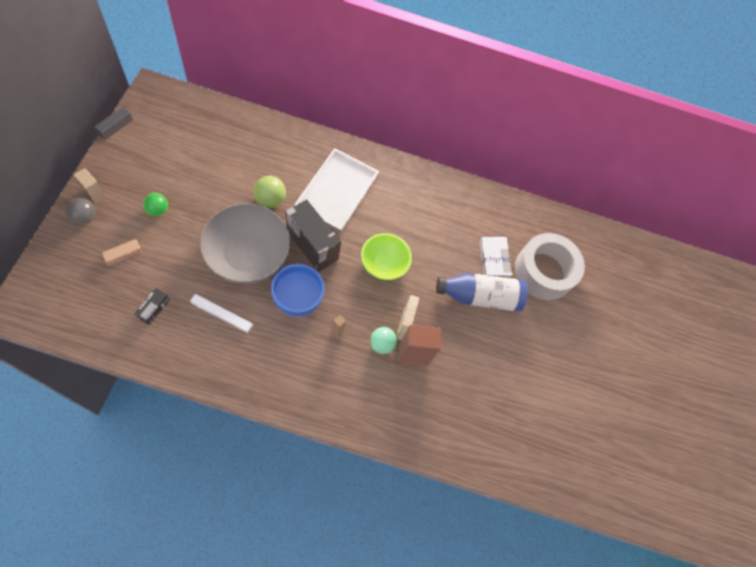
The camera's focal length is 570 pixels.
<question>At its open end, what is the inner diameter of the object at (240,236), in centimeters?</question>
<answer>14.6</answer>
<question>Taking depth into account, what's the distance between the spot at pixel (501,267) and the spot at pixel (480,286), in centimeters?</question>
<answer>8.5</answer>
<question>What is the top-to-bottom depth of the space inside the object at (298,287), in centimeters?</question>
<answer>2.1</answer>
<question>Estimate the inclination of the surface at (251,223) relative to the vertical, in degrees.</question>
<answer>60</answer>
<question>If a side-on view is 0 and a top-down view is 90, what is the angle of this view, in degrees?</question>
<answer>65</answer>
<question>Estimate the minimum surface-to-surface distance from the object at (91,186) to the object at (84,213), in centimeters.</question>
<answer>0.9</answer>
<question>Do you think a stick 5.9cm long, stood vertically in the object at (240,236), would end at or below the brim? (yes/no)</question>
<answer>no</answer>
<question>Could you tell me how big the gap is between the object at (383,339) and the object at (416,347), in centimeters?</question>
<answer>0.9</answer>
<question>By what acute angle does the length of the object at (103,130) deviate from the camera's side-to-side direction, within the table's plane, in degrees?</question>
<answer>51</answer>
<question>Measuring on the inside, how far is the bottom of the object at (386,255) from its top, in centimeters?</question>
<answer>3.0</answer>
